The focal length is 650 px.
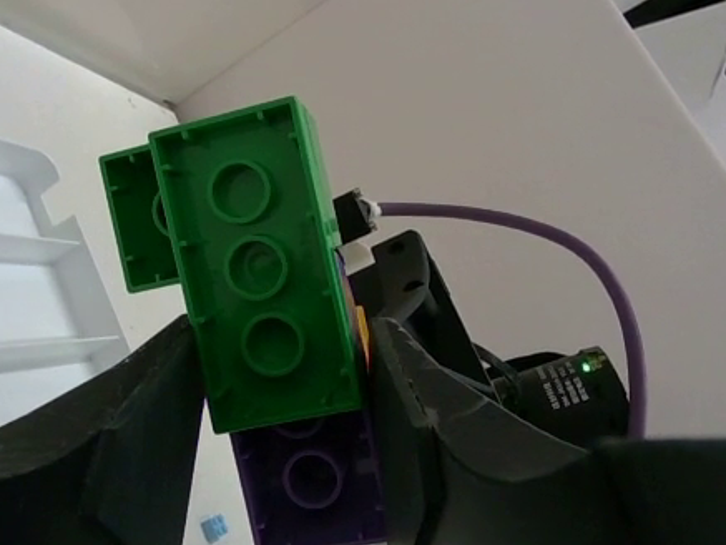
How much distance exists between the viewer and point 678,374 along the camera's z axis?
725 millimetres

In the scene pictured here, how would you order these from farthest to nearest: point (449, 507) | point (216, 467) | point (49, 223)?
point (216, 467), point (49, 223), point (449, 507)

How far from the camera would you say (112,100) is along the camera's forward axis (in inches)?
28.34

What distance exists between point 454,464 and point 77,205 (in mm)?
559

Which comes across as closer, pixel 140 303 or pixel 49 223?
pixel 49 223

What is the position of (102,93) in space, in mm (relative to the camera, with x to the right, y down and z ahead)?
(-294, -201, 708)

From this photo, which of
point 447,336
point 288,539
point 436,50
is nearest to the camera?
point 288,539

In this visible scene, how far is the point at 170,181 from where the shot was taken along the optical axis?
0.133m

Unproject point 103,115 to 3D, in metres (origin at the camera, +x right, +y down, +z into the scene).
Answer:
(-0.283, -0.171, 0.687)

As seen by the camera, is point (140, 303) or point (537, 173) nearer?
point (140, 303)

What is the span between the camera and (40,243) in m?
0.447

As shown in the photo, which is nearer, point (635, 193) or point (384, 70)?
point (635, 193)

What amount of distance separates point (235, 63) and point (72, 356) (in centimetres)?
57.2

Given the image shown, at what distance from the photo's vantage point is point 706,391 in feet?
2.350

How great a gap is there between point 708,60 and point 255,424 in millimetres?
1673

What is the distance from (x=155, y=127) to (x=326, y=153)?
0.724 feet

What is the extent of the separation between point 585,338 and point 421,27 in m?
0.431

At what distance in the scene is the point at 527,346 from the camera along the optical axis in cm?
77.0

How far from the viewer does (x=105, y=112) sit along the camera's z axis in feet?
2.275

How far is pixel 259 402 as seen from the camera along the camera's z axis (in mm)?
135

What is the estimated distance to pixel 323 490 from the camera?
0.473 feet

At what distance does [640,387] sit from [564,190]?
507 millimetres

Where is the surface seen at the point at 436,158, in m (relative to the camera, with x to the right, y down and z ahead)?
(0.090, -0.141, 0.812)
